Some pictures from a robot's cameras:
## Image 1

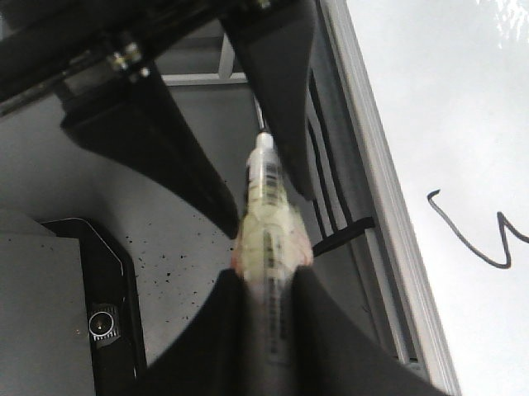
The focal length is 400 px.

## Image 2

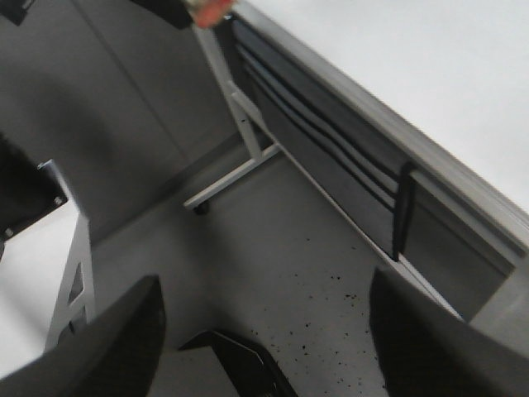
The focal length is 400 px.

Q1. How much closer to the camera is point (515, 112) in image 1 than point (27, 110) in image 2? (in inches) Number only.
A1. 24.5

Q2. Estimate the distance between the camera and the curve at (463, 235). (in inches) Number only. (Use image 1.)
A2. 11.2

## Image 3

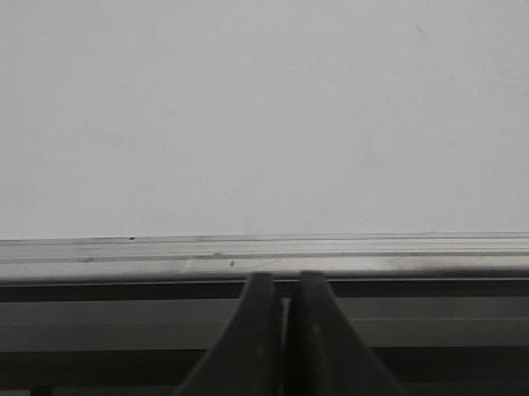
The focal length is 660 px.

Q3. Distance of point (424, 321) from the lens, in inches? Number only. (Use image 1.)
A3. 11.6

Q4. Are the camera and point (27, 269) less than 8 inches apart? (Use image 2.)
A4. no

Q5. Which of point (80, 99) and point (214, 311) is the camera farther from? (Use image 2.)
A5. point (214, 311)

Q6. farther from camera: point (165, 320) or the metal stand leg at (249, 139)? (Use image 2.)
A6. metal stand leg at (249, 139)

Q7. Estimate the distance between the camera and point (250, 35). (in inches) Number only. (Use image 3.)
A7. 13.0

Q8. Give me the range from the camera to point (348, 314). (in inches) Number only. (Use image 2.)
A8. 42.4

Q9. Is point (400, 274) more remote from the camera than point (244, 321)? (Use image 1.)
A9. yes

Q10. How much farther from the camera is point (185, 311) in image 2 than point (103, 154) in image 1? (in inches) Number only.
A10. 42.4

